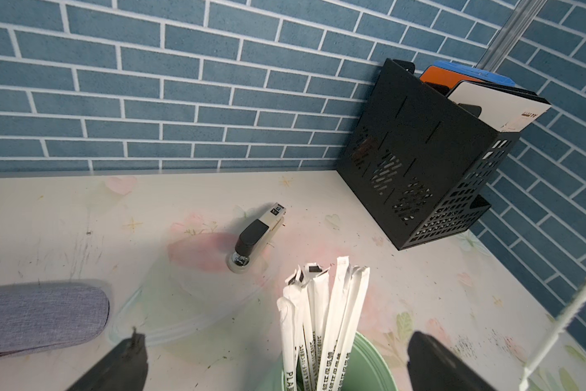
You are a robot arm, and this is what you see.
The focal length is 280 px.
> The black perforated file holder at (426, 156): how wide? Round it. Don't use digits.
thirteen inches
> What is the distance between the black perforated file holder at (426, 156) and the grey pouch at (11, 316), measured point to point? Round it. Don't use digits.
twenty-four inches
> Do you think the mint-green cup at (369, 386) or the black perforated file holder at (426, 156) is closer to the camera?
the mint-green cup
